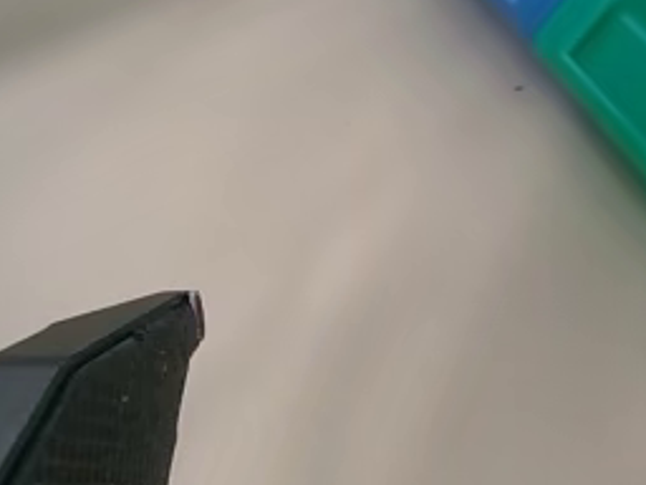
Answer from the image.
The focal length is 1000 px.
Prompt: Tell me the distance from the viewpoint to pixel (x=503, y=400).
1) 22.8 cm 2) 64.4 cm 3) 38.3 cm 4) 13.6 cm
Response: 1) 22.8 cm

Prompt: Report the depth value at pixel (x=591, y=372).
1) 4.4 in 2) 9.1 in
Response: 2) 9.1 in

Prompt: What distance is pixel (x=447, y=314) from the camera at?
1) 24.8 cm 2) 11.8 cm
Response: 1) 24.8 cm

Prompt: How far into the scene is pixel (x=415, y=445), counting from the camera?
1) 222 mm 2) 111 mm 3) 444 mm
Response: 1) 222 mm

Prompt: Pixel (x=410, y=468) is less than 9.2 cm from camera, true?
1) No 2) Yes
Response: 1) No

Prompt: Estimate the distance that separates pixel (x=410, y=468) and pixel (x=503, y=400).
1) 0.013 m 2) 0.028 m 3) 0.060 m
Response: 2) 0.028 m

